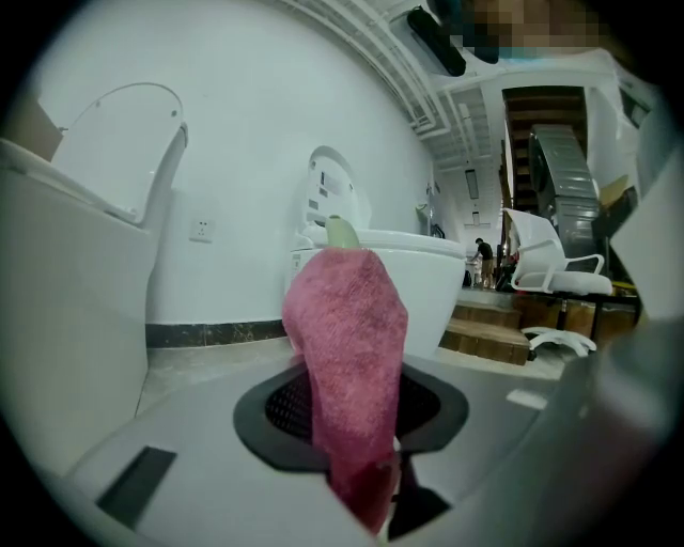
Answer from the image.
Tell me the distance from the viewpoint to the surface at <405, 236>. The camera is 34.0 centimetres from the surface at <405, 236>.
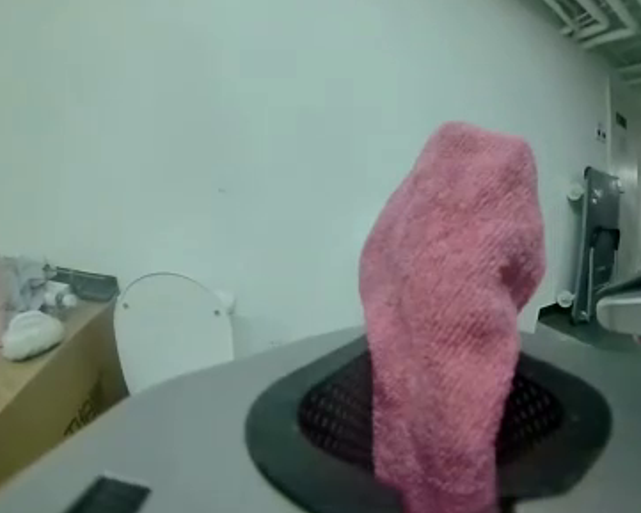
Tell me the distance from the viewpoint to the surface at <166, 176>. The camera is 93.3 centimetres from the surface at <166, 176>.
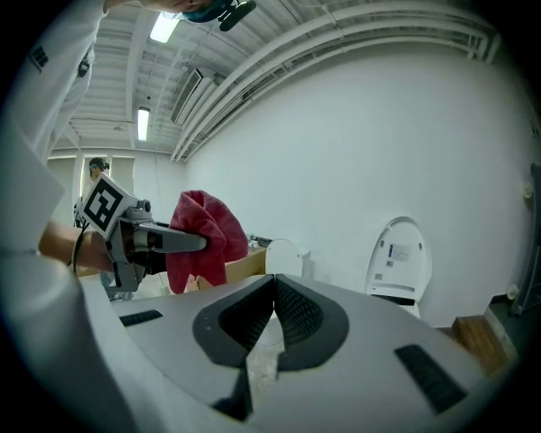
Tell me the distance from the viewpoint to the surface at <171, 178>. The camera is 316.3 centimetres from the surface at <171, 178>.
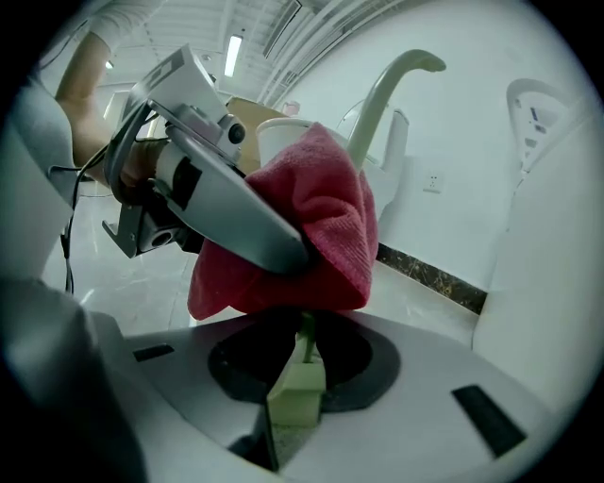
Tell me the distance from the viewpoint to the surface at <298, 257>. The camera is 8.2 centimetres from the surface at <298, 257>.
